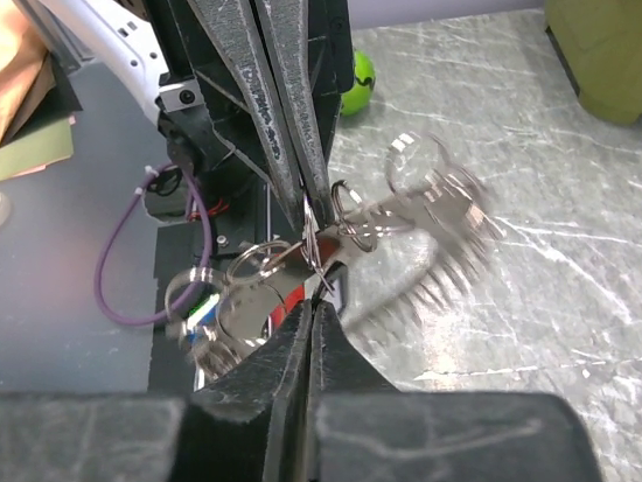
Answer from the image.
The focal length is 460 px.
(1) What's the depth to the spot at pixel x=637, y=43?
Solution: Maybe 0.445 m.
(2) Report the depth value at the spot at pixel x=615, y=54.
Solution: It's 0.473 m away.
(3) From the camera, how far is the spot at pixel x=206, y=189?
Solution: Maybe 0.514 m.
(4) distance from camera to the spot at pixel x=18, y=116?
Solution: Roughly 0.647 m from the viewpoint.
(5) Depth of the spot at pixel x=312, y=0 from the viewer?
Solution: Looks like 0.161 m.
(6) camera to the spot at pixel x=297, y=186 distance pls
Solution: Around 0.126 m.
